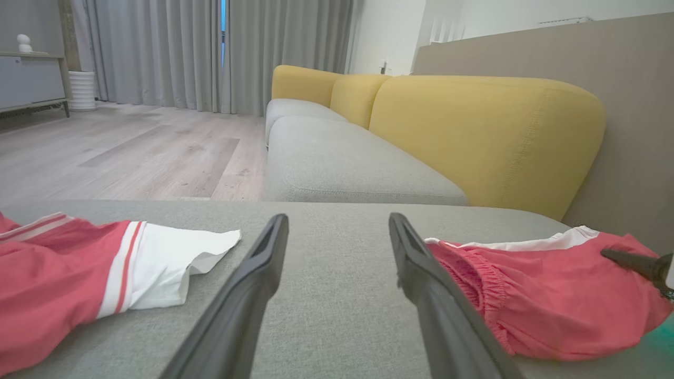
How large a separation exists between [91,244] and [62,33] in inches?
130.74

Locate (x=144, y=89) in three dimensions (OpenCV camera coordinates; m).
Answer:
(-2.343, -1.359, 3.036)

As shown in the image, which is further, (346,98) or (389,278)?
(346,98)

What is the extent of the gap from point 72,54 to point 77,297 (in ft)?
11.106

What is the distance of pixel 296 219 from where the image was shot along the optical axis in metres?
0.373

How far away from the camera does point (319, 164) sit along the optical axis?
27.74 inches

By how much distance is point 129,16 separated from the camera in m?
2.726

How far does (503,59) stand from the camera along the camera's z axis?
3.525 feet

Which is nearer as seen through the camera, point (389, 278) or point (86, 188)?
point (389, 278)

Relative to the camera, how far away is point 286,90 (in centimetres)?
260.9

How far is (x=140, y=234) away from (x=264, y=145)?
202.5 cm

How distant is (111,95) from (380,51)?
3.185 metres

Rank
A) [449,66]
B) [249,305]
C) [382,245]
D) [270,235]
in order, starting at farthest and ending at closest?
[449,66]
[382,245]
[270,235]
[249,305]

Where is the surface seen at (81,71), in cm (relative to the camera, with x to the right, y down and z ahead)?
(-246.9, -124.9, 234.2)

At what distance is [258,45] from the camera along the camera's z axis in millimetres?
3143

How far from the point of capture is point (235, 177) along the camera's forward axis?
145.4 cm

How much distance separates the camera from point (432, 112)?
1027 millimetres

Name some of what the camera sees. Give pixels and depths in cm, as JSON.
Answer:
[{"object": "shorts", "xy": [553, 310], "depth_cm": 20.5}]
